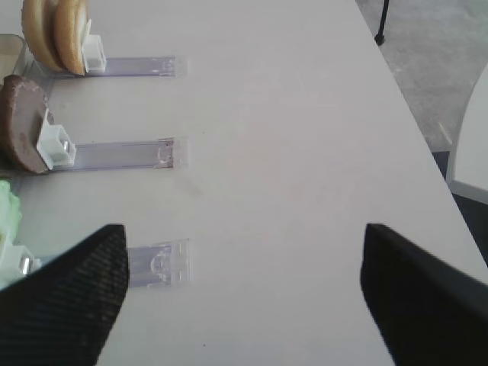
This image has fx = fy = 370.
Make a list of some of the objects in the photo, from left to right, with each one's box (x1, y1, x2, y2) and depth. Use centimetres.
- white plastic block: [0, 240, 40, 284]; 28.9 cm
- tan round cookie: [21, 0, 65, 72]; 39.7 cm
- clear plastic tray: [24, 56, 188, 96]; 49.3 cm
- white plastic block: [37, 108, 76, 170]; 36.0 cm
- clear plastic tray: [53, 137, 188, 172]; 40.7 cm
- tan round cookie: [54, 0, 88, 75]; 40.2 cm
- white plastic block: [82, 20, 107, 72]; 46.1 cm
- clear plastic tray: [128, 239, 191, 287]; 33.1 cm
- white round table: [446, 66, 488, 204]; 48.5 cm

